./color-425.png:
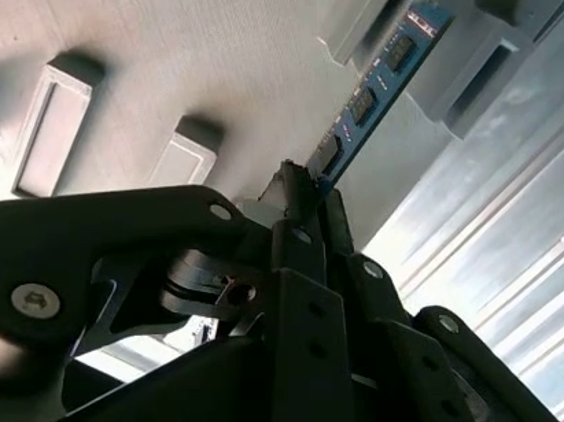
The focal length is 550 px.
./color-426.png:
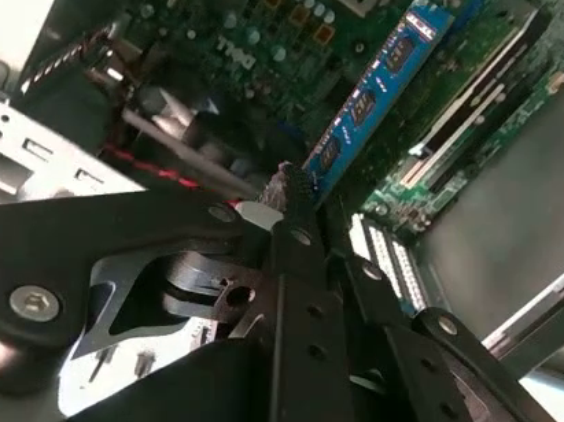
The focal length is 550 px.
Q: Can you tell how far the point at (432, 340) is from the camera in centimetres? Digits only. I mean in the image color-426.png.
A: 11.6
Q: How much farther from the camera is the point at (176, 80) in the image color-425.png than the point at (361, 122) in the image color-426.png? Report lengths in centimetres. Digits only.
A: 3.6
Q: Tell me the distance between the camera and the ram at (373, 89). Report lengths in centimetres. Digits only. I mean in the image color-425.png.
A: 15.0
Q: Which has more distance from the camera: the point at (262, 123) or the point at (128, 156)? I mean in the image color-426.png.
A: point at (262, 123)
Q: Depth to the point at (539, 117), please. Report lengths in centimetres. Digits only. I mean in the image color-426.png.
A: 35.9
